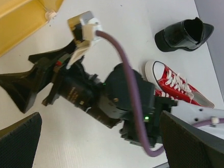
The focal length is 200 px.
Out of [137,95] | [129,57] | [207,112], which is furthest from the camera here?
[129,57]

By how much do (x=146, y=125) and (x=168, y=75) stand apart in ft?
1.097

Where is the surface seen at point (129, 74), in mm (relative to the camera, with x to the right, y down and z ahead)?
(21, -12, 245)

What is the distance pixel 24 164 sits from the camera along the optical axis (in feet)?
0.384

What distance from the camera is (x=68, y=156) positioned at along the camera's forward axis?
0.441 meters

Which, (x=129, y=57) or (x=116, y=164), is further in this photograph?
(x=129, y=57)

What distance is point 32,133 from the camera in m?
0.132

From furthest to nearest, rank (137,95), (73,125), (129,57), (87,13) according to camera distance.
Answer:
(129,57)
(73,125)
(87,13)
(137,95)

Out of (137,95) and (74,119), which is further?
(74,119)

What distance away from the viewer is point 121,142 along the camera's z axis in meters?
0.522

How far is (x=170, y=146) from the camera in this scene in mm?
122

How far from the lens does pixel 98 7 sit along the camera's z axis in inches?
23.48

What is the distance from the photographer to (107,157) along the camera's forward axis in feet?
1.604

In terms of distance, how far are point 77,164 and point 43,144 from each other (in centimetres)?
9.3

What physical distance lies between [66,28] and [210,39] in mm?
679

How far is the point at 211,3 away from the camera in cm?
89.9

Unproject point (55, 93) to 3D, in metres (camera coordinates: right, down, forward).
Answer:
(-0.088, 0.015, 0.307)

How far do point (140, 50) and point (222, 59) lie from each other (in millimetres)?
450

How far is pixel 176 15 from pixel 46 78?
0.665 metres

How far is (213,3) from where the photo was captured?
89.1 centimetres

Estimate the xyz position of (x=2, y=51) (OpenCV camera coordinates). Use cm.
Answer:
(-24.0, -7.0, 42.3)

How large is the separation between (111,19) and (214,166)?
58.4 cm

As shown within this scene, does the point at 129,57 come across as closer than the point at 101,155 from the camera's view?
No
